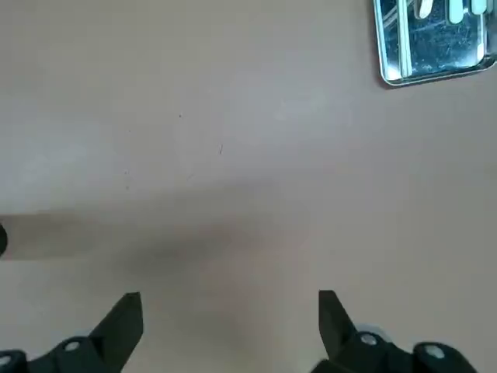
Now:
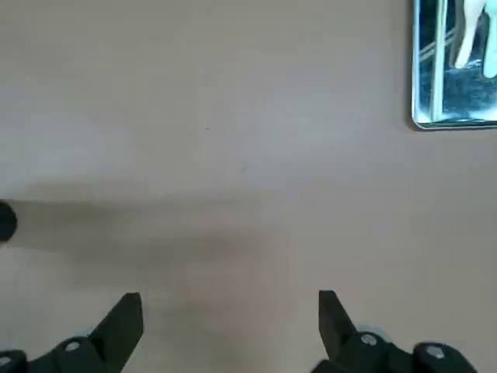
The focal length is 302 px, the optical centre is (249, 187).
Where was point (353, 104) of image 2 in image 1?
[321, 71]
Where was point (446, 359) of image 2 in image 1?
on the gripper
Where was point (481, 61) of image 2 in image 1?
[445, 7]
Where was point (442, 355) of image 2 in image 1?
on the gripper
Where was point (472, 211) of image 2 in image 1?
[453, 162]
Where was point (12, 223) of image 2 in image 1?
[3, 239]
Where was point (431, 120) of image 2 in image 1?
[401, 75]
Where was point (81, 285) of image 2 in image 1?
[80, 287]
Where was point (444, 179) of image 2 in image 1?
[422, 134]
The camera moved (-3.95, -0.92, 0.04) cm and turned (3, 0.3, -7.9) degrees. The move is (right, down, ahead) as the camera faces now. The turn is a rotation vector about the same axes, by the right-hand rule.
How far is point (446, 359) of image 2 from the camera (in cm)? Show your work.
In image 1: it moves with the camera, so can't triangulate
Depth by eye ~ 8.8 cm
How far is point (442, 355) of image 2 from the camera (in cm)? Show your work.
In image 1: it moves with the camera, so can't triangulate
Depth by eye ~ 8.9 cm
